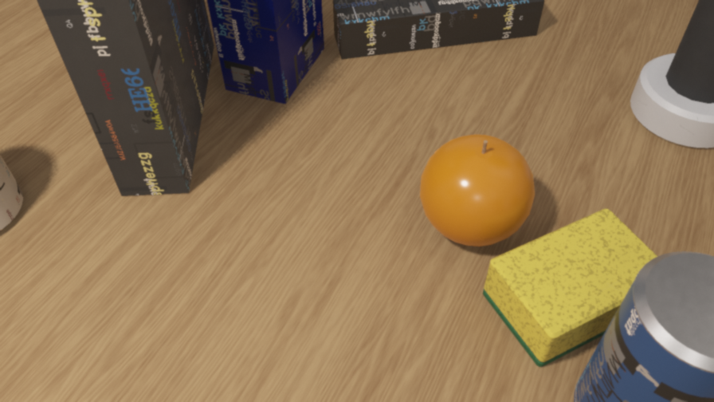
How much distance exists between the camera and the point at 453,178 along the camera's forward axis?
16.44 inches

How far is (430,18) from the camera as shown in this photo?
60.3 centimetres

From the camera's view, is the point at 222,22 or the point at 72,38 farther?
the point at 222,22

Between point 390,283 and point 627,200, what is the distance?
204mm

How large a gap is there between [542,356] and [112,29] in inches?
13.14

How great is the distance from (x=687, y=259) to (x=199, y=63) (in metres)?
0.426

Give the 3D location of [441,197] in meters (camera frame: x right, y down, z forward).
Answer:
(0.057, -0.002, 0.423)

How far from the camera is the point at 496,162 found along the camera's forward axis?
1.370 feet

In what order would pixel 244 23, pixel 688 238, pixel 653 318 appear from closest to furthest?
pixel 653 318
pixel 688 238
pixel 244 23

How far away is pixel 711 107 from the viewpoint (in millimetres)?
511

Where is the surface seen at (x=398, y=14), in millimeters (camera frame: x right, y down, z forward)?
(39, -177, 597)

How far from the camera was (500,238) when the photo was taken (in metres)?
0.433

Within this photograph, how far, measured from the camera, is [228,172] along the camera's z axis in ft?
1.695

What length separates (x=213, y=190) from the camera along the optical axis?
50.4 cm

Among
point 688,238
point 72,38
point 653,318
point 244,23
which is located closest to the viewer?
point 653,318

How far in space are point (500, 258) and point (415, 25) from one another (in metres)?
0.289

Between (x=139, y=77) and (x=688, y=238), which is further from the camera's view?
(x=688, y=238)

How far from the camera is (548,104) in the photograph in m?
0.570

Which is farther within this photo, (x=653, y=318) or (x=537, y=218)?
(x=537, y=218)

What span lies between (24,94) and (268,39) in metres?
0.248

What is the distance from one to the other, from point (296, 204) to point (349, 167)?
0.058 m

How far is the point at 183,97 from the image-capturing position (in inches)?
19.61

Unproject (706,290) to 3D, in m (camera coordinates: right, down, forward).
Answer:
(0.162, 0.042, 0.291)
